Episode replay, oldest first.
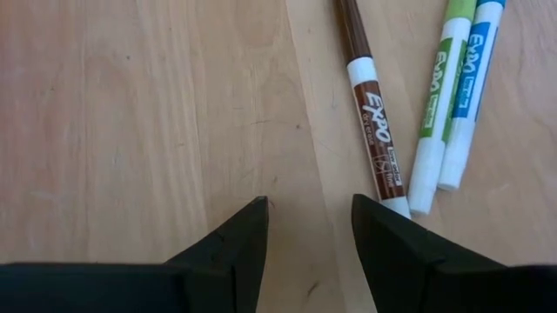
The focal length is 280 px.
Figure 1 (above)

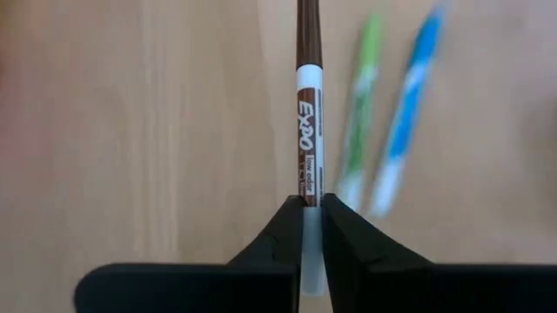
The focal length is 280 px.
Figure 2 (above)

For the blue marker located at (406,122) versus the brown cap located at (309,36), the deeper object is the blue marker.
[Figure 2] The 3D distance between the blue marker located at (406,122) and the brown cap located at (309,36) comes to 2.9 in.
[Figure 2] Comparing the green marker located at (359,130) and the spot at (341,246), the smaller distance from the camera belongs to the spot at (341,246).
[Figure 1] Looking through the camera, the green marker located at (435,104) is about 4.7 in away.
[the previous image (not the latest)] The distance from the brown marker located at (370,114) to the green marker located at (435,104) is 1.2 in.
